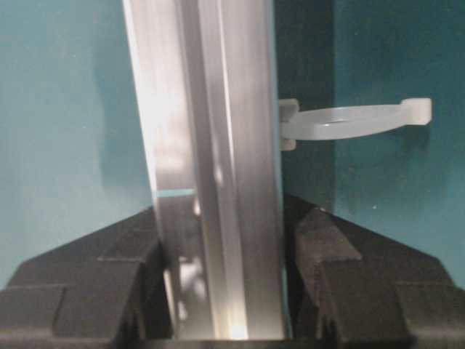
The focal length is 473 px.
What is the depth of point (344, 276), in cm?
8.4
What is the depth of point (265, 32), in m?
0.104
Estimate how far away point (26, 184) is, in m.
0.170
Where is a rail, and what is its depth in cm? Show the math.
Pixel: (210, 146)
Edges: (148, 172), (279, 165)
Span in the image = √((279 − 148)² + (172 − 165)²) = 131 px
Real span ≈ 3.1 cm
Distance = focal length × real span ÷ span in the image = 473 × 3.1 ÷ 131 = 11.2 cm
